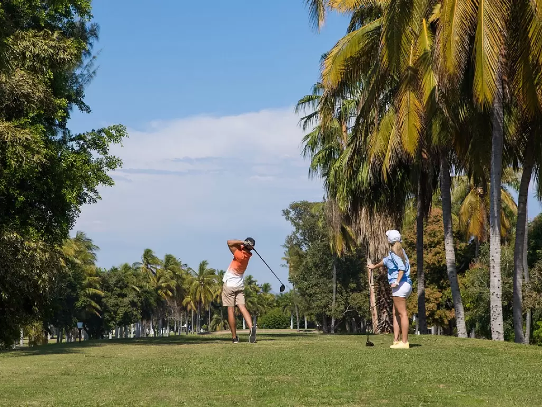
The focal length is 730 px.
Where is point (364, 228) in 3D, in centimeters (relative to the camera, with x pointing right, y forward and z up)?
(381, 3004, -102)

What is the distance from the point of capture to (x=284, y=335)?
82.1 ft

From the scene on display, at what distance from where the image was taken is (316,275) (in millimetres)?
64723

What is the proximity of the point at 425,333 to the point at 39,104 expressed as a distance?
15023 millimetres

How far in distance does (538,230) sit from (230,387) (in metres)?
49.3

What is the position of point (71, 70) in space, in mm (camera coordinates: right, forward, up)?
(-6333, 22949, 4235)

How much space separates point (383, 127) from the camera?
73.2ft

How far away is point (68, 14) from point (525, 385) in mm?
19363

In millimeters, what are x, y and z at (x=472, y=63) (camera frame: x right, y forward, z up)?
(5062, 18721, 3530)

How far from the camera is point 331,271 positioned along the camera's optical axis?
213 feet

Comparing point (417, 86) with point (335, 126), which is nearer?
point (417, 86)

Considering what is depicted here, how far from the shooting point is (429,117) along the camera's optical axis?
20.7 m

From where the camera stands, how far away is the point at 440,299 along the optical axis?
5575 centimetres

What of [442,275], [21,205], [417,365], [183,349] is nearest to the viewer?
[417,365]

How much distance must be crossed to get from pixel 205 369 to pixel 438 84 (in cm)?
1077

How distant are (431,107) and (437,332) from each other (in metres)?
56.7

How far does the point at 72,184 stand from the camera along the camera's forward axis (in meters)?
20.1

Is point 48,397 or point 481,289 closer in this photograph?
point 48,397

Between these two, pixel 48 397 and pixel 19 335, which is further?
pixel 19 335

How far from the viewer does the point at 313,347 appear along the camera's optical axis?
41.2 ft

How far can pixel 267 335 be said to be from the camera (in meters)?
24.2

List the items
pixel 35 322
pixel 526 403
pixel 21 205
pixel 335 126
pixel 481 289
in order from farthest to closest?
pixel 481 289
pixel 335 126
pixel 35 322
pixel 21 205
pixel 526 403

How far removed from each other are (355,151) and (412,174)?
2439mm
